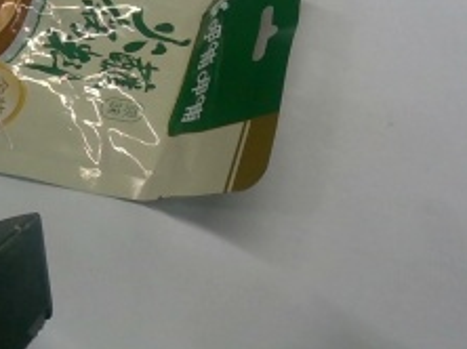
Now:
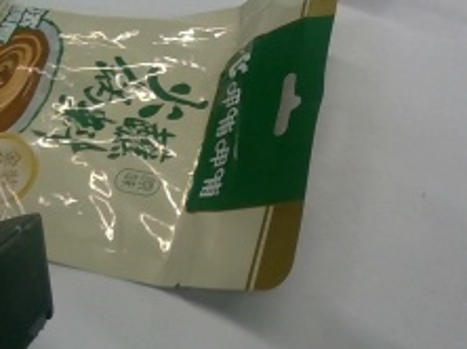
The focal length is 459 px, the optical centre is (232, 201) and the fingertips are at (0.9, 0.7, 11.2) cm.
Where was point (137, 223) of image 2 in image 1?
[122, 146]
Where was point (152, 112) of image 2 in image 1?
[137, 47]
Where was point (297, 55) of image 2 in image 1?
out of view
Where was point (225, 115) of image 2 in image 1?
[206, 49]
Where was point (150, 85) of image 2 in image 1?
[135, 23]
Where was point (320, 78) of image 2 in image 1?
[296, 10]
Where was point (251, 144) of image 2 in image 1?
[230, 70]
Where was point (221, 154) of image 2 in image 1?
[203, 83]
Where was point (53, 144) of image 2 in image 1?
[40, 73]
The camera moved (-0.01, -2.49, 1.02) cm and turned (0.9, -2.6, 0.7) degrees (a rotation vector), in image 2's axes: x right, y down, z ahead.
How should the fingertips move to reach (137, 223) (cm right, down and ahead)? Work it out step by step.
Match in image 1: (122, 146)
Lens distortion: small
Without the rotation = (122, 146) rotated by (-0.9, 2.6, -0.7) degrees = (143, 155)
Parallax in y = 155 - 223 = -68 px
Pixels from centre = 155 - 201 = -46 px
Depth = (focal length * move down - pixels from centre * move ahead) / parallax = (459 * (-2.49) - (-46) * 1.02) / (-68) = (-1142.91 - (-46.92)) / (-68) = -1095.99 / (-68) = 16.1 cm
Right of the camera = (x - centre x) * depth / focal length = (137 - 232) * 16.1 / 459 = -3.3 cm
Down from the camera = (y - centre y) * depth / focal length = (223 - 201) * 16.1 / 459 = 0.8 cm
From the fingertips = (right, down, depth) - fingertips = (-3.3, 0.8, 16.1) - (0.9, 0.7, 11.2) = (-4.2, 0.1, 4.9) cm
Is that point where the fingertips would close? no
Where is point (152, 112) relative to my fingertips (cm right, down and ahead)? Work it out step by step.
Match in image 1: (137, 47)
Lens distortion: small
Without the rotation = (137, 47) rotated by (-0.9, 2.6, -0.7) degrees = (157, 57)
Parallax in y = 57 - 112 = -55 px
Pixels from centre = 57 - 201 = -144 px
Depth = (focal length * move down - pixels from centre * move ahead) / parallax = (459 * (-2.49) - (-144) * 1.02) / (-55) = (-1142.91 - (-146.88)) / (-55) = -996.03 / (-55) = 18.1 cm
Right of the camera = (x - centre x) * depth / focal length = (152 - 232) * 18.1 / 459 = -3.2 cm
Down from the camera = (y - centre y) * depth / focal length = (112 - 201) * 18.1 / 459 = -3.5 cm
From the fingertips = (right, down, depth) - fingertips = (-3.2, -3.5, 18.1) - (0.9, 0.7, 11.2) = (-4.1, -4.2, 6.9) cm
Is that point where the fingertips would close? no
